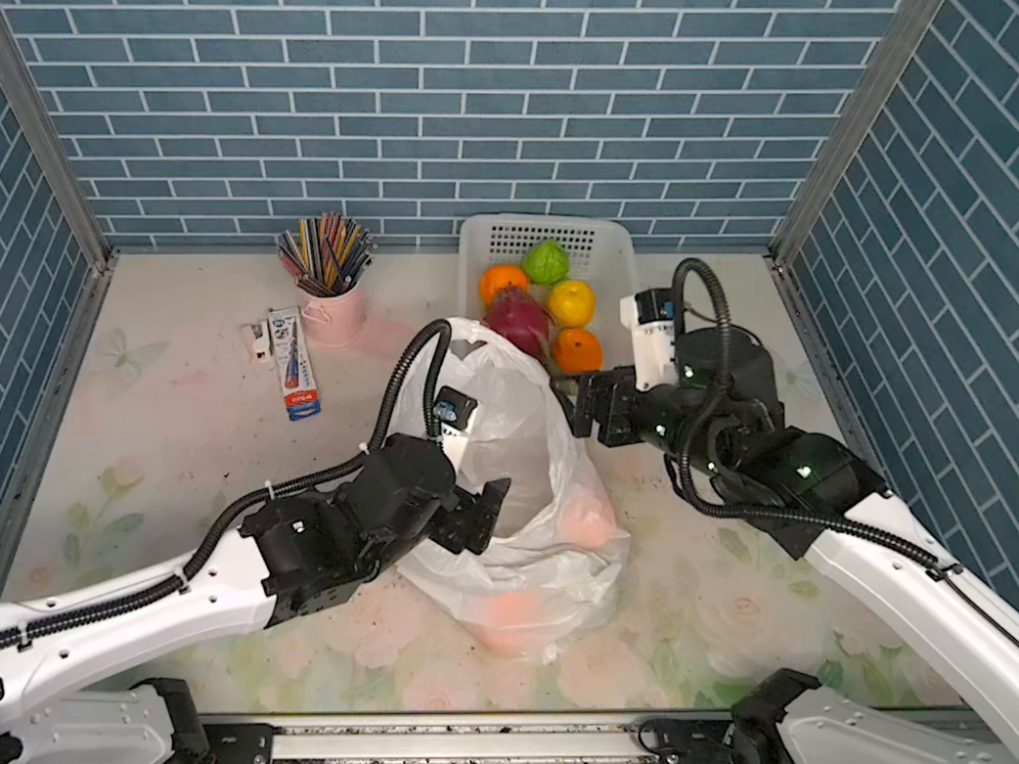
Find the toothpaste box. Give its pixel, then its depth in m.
(292, 355), 1.079 m
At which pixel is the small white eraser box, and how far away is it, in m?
(257, 343), 1.080 m
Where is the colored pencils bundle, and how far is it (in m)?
(325, 254), 1.055 m
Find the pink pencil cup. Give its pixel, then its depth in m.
(335, 320), 1.050 m
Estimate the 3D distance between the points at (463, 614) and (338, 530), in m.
0.301
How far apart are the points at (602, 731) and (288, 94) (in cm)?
90.2
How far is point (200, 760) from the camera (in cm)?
66.4
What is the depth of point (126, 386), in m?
1.070
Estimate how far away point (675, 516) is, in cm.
94.2
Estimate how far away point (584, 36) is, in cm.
97.2
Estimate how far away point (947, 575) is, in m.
0.459
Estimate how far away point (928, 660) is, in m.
0.472
